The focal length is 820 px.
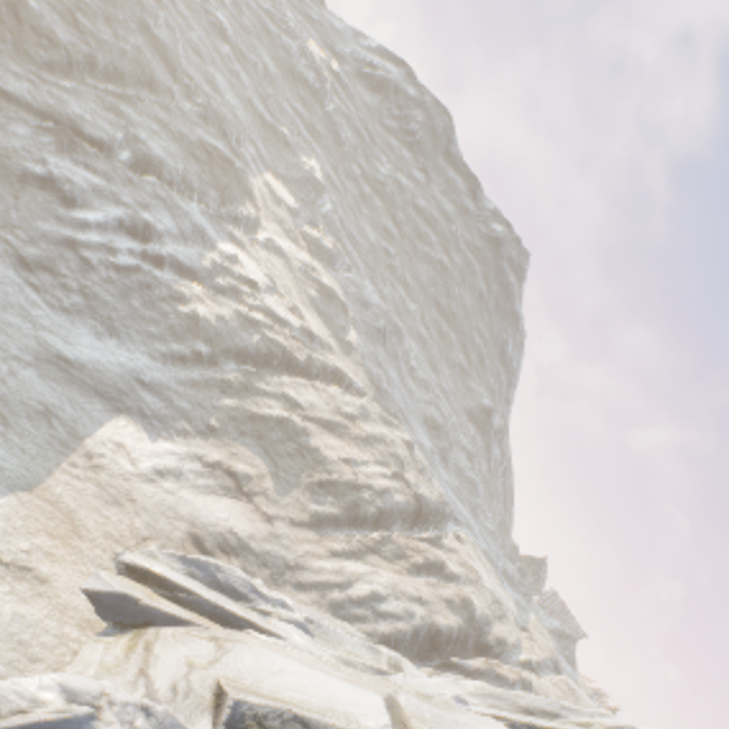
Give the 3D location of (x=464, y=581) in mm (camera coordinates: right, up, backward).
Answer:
(4869, -10988, -40177)

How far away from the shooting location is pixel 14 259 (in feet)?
92.1

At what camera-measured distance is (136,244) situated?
35.7m

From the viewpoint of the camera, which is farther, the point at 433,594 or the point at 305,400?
the point at 305,400

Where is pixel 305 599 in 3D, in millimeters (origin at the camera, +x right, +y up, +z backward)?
(-2197, -8608, -28729)

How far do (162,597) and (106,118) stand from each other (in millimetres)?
25856

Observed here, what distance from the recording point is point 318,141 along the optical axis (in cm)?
8311

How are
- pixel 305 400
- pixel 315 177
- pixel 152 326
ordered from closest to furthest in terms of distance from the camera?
pixel 152 326
pixel 305 400
pixel 315 177

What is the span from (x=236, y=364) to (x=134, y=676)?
22.1 m

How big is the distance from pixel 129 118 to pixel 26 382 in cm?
2149

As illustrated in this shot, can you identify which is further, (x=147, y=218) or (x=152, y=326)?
(x=147, y=218)

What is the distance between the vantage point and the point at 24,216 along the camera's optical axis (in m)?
29.9

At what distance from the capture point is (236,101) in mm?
62718

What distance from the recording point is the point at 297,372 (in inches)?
1715

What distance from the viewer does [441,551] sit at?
40887 millimetres

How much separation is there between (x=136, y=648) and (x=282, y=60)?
2927 inches

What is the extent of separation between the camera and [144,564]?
2206cm

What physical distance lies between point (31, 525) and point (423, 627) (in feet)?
59.1

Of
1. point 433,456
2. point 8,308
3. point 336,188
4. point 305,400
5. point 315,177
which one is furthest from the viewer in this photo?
point 336,188

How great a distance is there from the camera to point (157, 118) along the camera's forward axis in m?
44.8

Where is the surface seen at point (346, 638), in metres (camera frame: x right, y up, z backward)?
(-0.64, -9.00, -25.78)

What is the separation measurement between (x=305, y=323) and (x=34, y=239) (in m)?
20.4

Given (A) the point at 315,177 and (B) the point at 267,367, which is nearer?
(B) the point at 267,367
